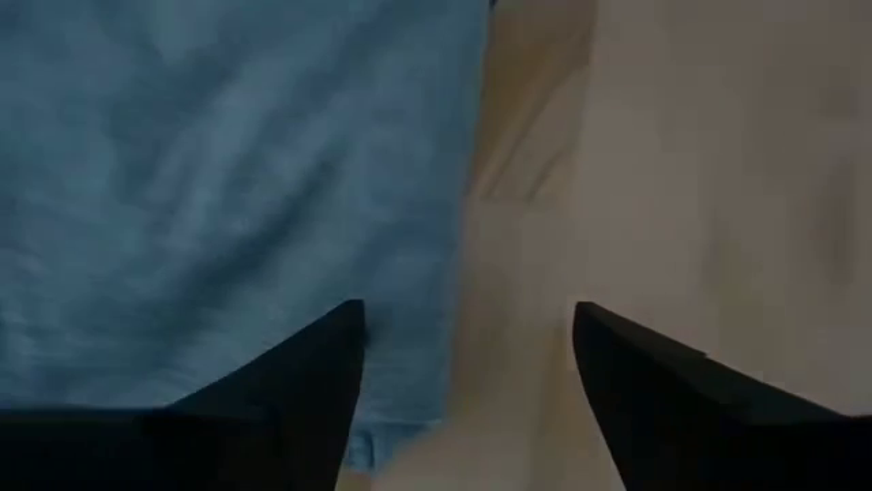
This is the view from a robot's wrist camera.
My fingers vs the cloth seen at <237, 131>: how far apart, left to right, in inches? I'd say 2.9 inches to the left.
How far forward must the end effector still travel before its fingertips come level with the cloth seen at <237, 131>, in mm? I'd say 44 millimetres.
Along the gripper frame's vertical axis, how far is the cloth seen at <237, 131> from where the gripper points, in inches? You'd move 1.7 inches up.
